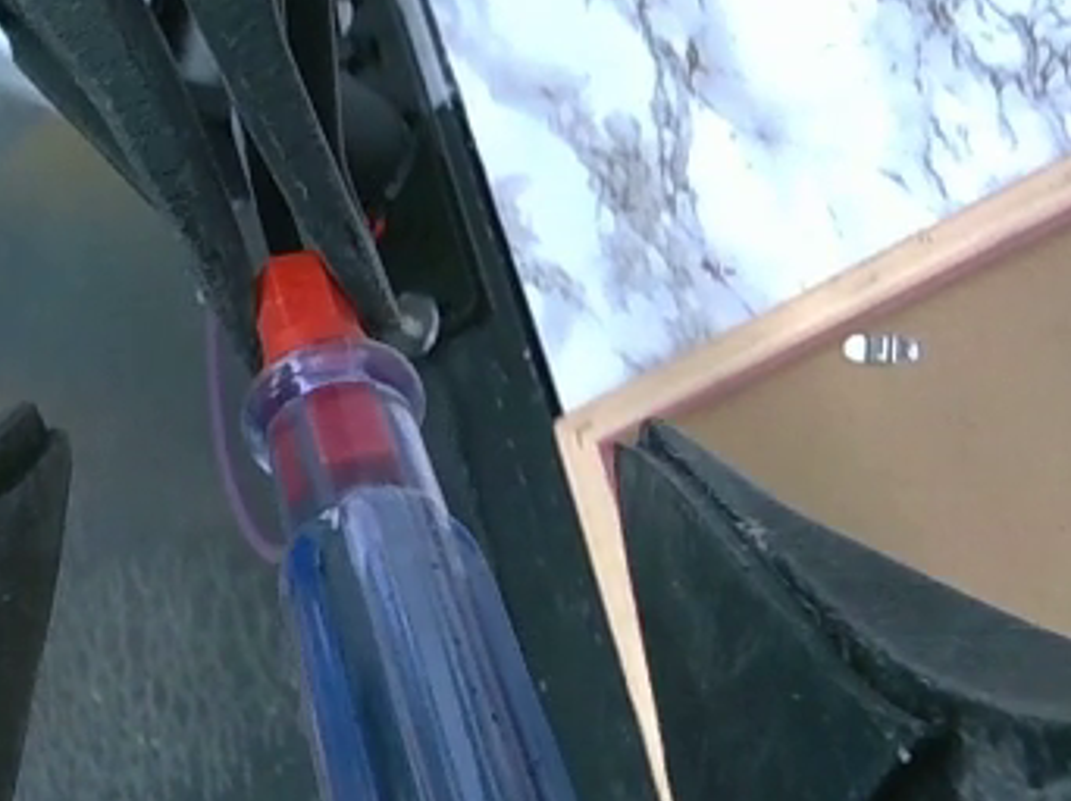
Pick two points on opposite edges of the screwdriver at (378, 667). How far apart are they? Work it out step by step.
Real span ≈ 1.9 cm
Edge pixels: (305, 692), (510, 623)
Apparent span = sqrt((510 - 305)^2 + (692 - 623)^2) = 216 px
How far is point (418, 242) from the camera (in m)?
0.537
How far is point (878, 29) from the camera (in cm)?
42.6
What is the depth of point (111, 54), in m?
0.144
